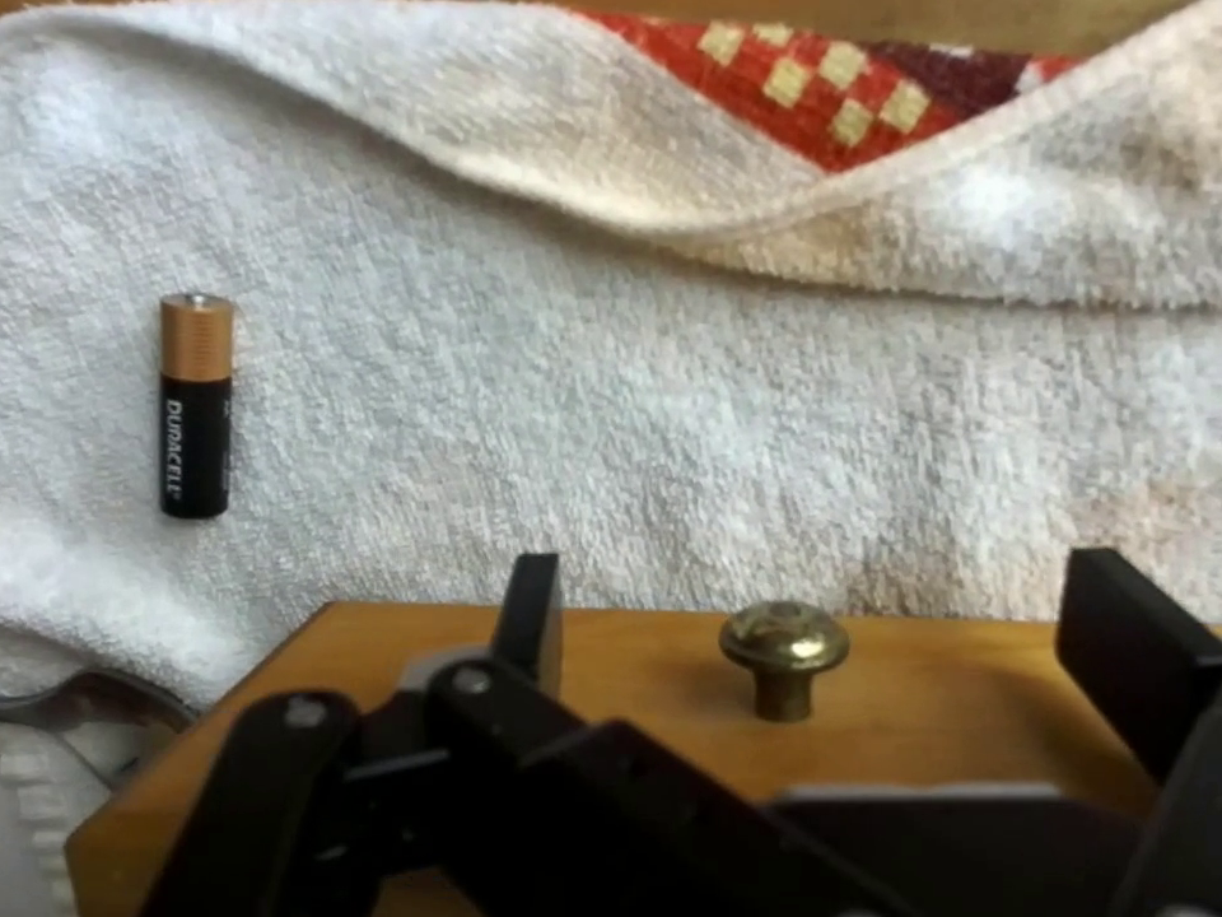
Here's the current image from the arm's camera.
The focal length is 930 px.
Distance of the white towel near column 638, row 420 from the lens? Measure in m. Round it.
0.19 m
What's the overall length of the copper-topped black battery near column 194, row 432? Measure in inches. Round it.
2 in
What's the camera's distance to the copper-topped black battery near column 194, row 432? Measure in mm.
200 mm
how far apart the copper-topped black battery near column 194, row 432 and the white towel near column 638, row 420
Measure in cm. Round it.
10 cm
